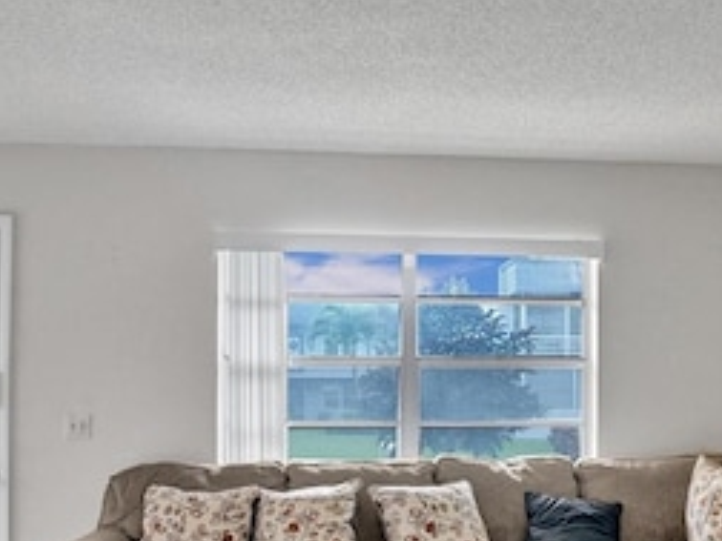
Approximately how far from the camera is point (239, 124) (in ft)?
13.3

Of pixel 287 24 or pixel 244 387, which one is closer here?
pixel 287 24

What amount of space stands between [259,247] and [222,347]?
513 mm

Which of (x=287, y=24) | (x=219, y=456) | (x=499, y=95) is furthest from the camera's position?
(x=219, y=456)

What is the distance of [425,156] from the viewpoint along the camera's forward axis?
4473 mm

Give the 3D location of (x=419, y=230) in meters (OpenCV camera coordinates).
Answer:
(0.30, -0.18, 4.44)

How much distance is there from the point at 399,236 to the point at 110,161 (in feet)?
4.64

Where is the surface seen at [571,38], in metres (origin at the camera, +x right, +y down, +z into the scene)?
(0.70, -0.75, 3.03)

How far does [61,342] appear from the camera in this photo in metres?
4.30

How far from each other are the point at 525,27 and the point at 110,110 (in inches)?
71.9

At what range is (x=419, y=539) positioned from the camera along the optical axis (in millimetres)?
3523

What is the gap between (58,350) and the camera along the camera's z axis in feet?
14.1

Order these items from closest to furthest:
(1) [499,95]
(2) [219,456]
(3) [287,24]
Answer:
1. (3) [287,24]
2. (1) [499,95]
3. (2) [219,456]

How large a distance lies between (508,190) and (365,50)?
1519 millimetres

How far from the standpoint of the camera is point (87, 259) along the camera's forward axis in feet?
14.3

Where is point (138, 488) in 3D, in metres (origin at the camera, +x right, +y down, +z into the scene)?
(-0.96, 0.95, 3.87)

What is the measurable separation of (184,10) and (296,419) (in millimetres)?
2152

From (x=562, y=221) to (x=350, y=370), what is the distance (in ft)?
4.25

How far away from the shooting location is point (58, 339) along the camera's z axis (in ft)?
14.1

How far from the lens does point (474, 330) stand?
14.7ft

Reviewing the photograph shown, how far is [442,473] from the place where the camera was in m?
3.93

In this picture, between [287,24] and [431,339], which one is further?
[431,339]
